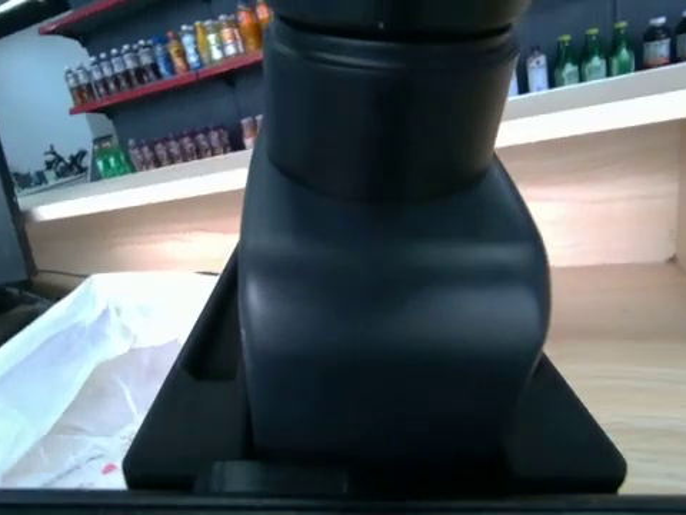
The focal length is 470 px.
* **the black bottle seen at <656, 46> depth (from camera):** 148.9 centimetres.
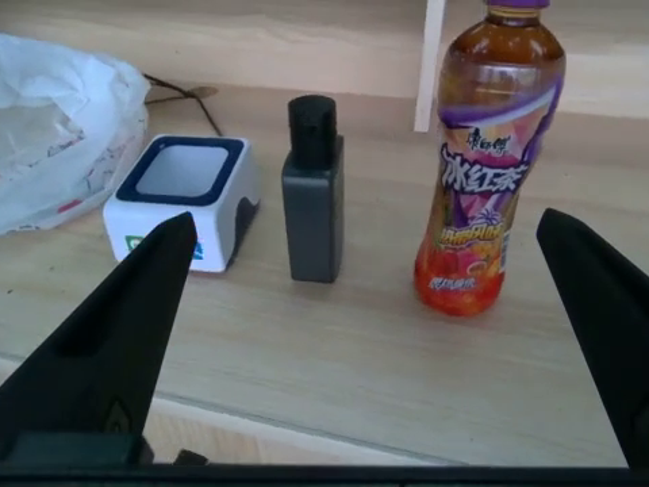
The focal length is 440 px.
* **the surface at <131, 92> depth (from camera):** 51.9 centimetres.
